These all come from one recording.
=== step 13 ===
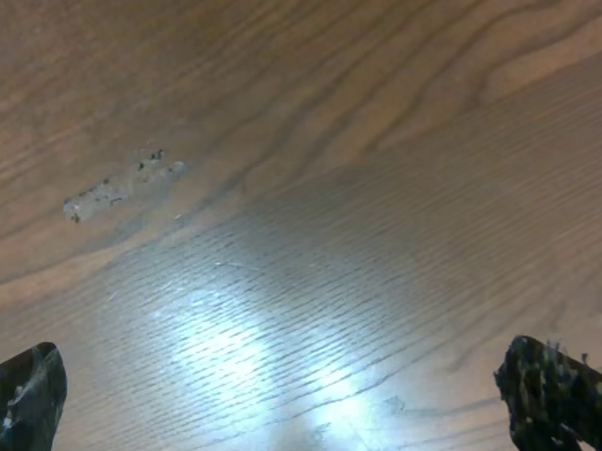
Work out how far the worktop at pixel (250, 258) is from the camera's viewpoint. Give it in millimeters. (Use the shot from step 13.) 289
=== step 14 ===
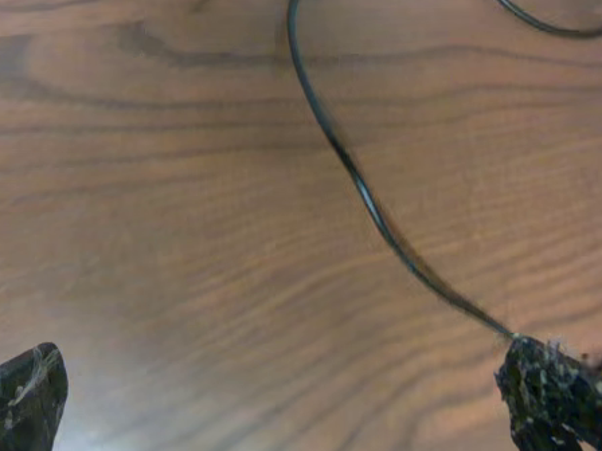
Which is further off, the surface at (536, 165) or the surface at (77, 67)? surface at (536, 165)
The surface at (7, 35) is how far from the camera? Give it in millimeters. 229
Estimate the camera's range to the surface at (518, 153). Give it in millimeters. 309
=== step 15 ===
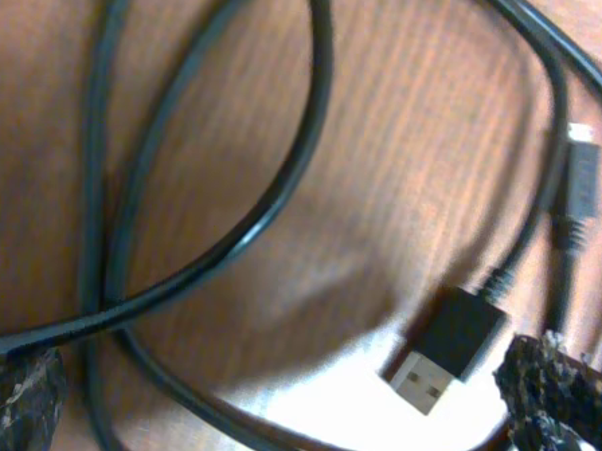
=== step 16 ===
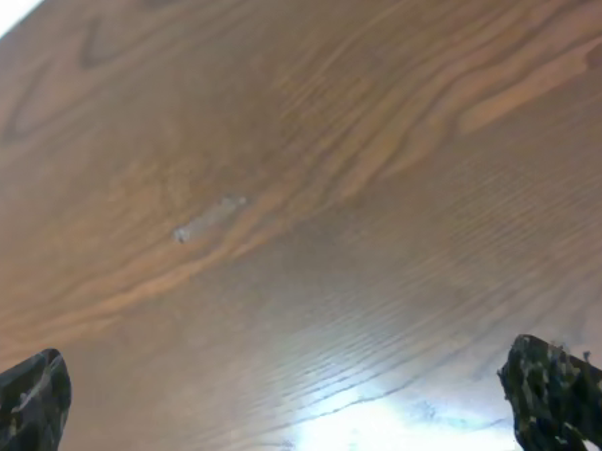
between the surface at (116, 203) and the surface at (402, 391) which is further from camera surface at (116, 203)
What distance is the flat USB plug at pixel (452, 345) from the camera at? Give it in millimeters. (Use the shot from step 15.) 119
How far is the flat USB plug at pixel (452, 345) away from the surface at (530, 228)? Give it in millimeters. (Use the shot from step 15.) 42
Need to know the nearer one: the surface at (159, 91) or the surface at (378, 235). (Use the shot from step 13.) surface at (159, 91)
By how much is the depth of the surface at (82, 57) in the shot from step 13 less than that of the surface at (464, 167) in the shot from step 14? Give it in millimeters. 55
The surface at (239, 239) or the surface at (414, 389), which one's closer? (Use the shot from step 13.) surface at (239, 239)
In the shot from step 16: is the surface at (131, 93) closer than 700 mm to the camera yep
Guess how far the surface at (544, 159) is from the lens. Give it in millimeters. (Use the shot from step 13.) 289
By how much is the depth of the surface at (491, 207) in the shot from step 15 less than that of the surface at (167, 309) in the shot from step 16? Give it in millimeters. 303
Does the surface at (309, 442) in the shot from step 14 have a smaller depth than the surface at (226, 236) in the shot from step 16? yep
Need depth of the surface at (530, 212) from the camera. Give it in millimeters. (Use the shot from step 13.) 299
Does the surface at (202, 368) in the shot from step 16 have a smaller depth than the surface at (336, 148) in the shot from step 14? nope
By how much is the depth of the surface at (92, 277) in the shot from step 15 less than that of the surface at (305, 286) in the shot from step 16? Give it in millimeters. 293
